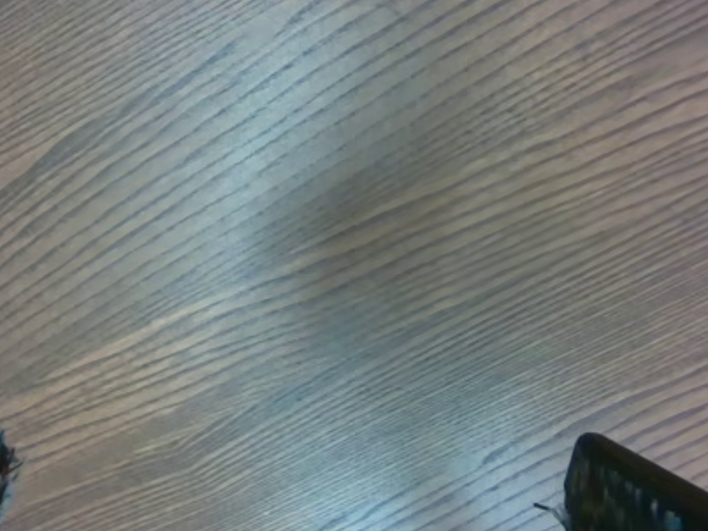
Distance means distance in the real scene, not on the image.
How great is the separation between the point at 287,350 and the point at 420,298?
0.085 m

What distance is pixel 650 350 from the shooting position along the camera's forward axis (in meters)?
0.351

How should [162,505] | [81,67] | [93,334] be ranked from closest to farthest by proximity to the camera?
[81,67]
[93,334]
[162,505]

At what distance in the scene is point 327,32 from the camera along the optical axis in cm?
30.6

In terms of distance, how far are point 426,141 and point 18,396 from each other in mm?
292

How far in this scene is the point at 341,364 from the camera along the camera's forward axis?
1.127 feet

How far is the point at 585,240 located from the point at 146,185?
25.2 cm

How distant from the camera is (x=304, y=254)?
32.9 centimetres

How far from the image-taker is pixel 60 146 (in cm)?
31.0

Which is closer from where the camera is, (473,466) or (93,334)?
(93,334)

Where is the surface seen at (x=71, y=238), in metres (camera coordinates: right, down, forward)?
(-0.167, -0.016, 0.321)

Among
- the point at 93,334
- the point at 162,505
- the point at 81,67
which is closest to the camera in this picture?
the point at 81,67

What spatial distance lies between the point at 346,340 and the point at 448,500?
0.397 feet

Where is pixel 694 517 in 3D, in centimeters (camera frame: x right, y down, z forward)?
(4.1, 3.0, 7.3)

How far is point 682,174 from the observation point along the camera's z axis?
33.2cm

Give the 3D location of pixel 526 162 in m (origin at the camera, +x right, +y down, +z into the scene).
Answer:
(0.094, -0.057, 0.326)

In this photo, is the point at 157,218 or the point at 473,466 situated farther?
the point at 473,466

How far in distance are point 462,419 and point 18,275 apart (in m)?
0.282

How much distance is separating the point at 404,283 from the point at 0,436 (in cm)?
27.2

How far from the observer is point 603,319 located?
34.6 centimetres

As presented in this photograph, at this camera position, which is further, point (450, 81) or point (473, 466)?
point (473, 466)

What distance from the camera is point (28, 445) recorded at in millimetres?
344

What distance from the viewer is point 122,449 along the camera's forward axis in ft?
1.141
